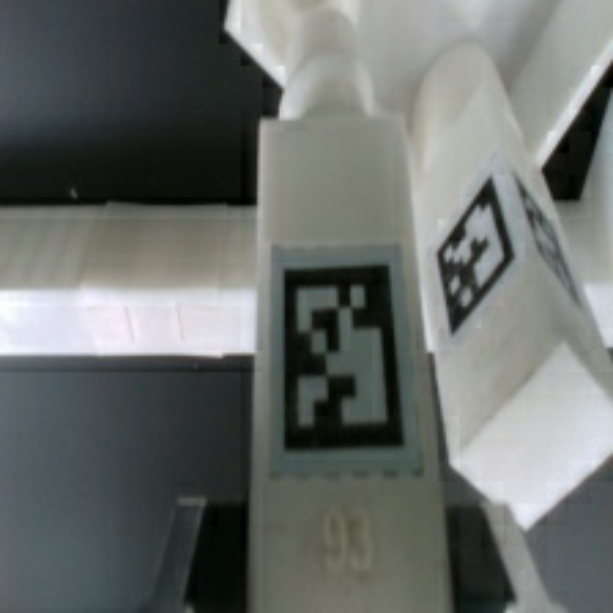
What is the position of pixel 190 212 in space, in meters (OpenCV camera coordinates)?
(-0.050, -0.021, 0.178)

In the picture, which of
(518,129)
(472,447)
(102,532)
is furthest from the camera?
(102,532)

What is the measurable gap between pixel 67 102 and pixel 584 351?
0.567 feet

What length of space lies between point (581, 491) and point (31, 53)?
12.22 inches

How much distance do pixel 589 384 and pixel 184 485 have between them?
22.0 cm

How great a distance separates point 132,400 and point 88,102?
96mm

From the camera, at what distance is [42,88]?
16.1cm

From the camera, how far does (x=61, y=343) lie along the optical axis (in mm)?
168

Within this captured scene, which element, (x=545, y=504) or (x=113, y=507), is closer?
(x=545, y=504)

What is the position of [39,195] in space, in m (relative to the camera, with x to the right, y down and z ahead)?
(-0.112, -0.025, 0.179)

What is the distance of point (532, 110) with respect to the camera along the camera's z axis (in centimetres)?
14.3

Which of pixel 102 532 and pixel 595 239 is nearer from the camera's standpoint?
pixel 595 239

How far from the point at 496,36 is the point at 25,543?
12.29 inches

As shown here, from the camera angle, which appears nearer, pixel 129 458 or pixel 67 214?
pixel 67 214

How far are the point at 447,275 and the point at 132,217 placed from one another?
0.412ft

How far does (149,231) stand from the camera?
17.3cm

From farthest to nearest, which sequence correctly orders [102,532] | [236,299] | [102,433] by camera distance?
[102,532] > [102,433] > [236,299]

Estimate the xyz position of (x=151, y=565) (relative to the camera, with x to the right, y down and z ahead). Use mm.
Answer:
(-106, 99, 289)

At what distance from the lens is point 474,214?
0.115m

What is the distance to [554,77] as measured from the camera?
140 millimetres

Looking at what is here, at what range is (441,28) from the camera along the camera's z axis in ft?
0.496

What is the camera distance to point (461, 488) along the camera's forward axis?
0.252 metres

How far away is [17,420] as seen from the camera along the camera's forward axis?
23.3 centimetres
